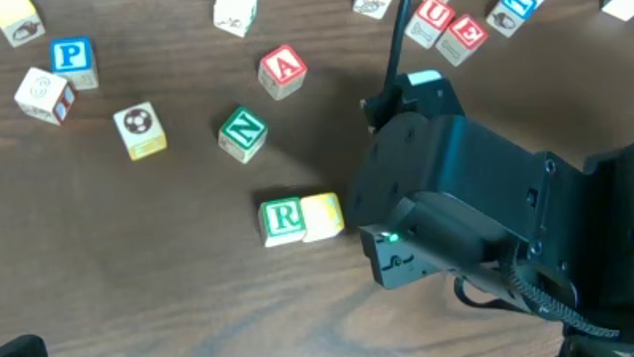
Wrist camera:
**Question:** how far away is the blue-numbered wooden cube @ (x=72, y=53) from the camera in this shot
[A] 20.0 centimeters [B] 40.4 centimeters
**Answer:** B

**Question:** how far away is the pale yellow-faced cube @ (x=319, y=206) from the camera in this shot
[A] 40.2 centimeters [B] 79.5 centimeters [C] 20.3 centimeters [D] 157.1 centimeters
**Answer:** A

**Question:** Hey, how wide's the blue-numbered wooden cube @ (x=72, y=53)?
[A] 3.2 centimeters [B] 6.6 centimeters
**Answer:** A

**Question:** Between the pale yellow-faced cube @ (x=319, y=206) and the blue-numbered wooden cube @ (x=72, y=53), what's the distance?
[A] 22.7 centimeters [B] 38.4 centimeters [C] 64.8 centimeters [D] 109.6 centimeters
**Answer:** A

